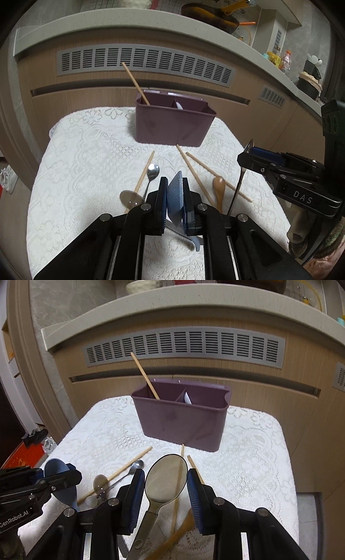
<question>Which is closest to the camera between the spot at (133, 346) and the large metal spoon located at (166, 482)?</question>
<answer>The large metal spoon located at (166, 482)</answer>
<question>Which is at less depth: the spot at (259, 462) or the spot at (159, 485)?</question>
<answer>The spot at (159, 485)</answer>
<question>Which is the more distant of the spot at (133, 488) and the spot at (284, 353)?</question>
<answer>The spot at (284, 353)</answer>
